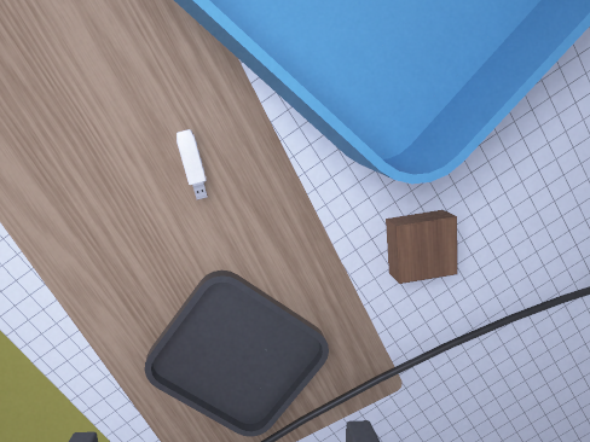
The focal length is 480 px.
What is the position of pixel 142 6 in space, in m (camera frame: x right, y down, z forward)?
(-0.102, -0.142, 0.313)

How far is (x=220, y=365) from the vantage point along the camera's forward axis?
385 mm

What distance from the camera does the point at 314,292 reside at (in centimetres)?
38.6

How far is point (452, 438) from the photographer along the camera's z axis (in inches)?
17.54

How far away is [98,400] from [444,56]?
0.377 m

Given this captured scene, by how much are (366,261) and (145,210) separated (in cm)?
17.7

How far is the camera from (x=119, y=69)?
1.050ft

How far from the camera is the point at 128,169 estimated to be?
337 mm

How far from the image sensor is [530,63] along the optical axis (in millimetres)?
306

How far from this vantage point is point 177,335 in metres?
0.372

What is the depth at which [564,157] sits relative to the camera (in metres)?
0.393

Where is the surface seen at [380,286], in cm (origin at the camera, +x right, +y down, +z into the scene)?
(6.8, 5.4, 39.5)
